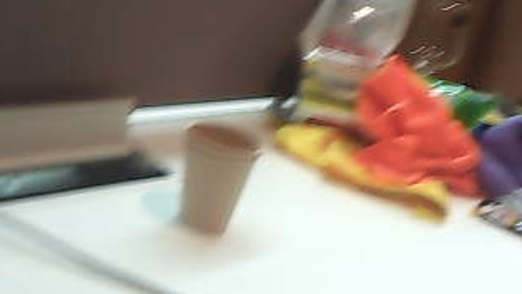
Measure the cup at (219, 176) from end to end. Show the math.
Real span ≈ 11.0 cm
Edges: (216, 234), (223, 126)
Span in the image = sqrt((223 - 216)^2 + (234 - 126)^2) = 108 px
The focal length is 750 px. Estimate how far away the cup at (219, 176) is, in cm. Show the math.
Depth = focal length * real span / span in the image = 750 * 11.0 / 108 = 76.4 cm
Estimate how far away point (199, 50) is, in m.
0.970
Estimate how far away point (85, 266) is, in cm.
66.0
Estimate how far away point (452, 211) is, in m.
0.955
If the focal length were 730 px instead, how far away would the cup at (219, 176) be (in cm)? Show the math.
Depth = focal length * real span / span in the image = 730 * 11.0 / 108 = 74.4 cm
